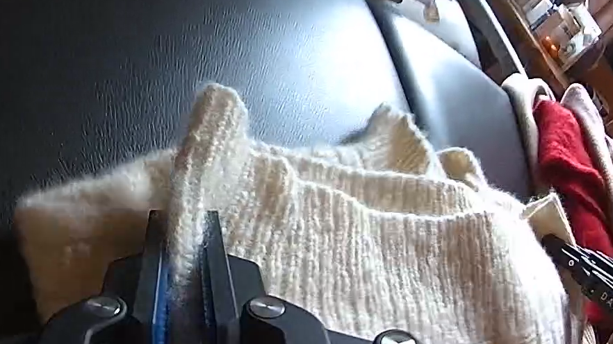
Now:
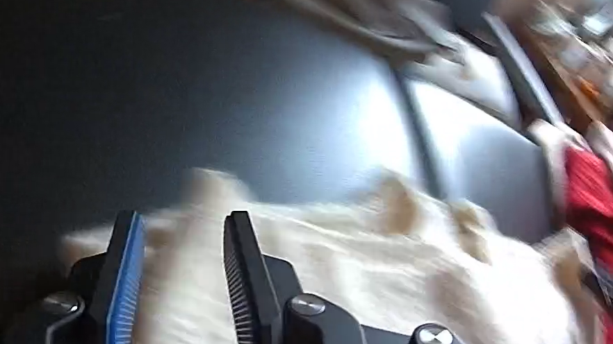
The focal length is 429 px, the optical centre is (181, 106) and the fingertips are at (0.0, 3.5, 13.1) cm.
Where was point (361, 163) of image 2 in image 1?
[348, 98]
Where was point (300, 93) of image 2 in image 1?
[281, 21]
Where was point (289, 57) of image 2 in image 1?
out of view
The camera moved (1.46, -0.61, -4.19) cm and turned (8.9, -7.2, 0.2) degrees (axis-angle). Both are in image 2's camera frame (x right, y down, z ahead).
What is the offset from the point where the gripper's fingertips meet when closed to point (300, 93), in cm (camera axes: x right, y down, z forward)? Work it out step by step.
In image 1: (281, 21)
Lens distortion: small
Without the rotation = (281, 21) rotated by (-8.9, 7.2, -0.2) degrees = (337, 86)
Parallax in x = 337 − 300 = 37 px
Pixels from centre = 337 − 181 = 156 px
Depth = (focal length × move right − pixels from centre × move ahead) ÷ parallax = (429 × 1.46 − 156 × (-4.19)) ÷ 37 = (626.34 − (-653.64)) ÷ 37 = 1279.98 ÷ 37 = 34.6 cm
Right of the camera ≈ 9.8 cm
Down from the camera ≈ -1.1 cm
From the fingertips = (right, down, depth) − fingertips = (9.8, -1.1, 34.6) − (0.0, 3.5, 13.1) = (9.8, -4.6, 21.5) cm
Between the fingers? no
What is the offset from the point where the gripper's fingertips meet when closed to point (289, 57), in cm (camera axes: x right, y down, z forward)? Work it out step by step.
In image 1: out of view, so can't triangulate
Depth by eye ≈ 37.0 cm
Right of the camera ≈ 9.5 cm
Down from the camera ≈ -4.4 cm
From the fingertips = (right, down, depth) − fingertips = (9.5, -4.4, 37.0) − (0.0, 3.5, 13.1) = (9.5, -7.9, 23.9) cm
Between the fingers? no
